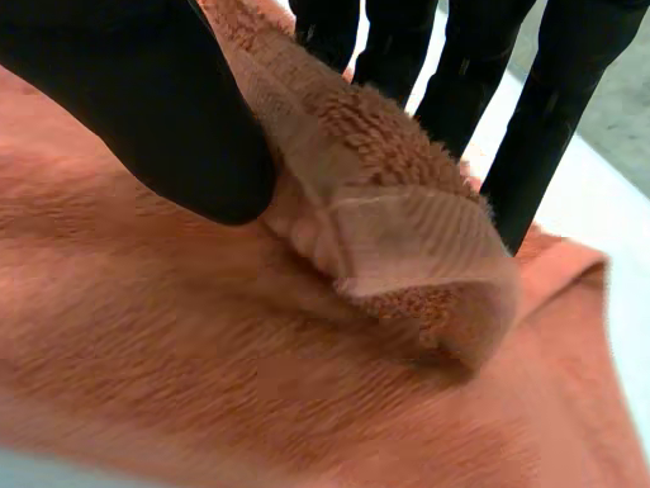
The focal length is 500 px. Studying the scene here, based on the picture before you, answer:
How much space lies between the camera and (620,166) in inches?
20.62

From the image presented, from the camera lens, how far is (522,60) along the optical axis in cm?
56.2

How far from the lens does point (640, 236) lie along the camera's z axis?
0.405 m

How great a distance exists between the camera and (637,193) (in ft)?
1.647

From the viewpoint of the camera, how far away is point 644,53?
0.489 m

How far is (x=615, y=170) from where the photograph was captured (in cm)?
51.6
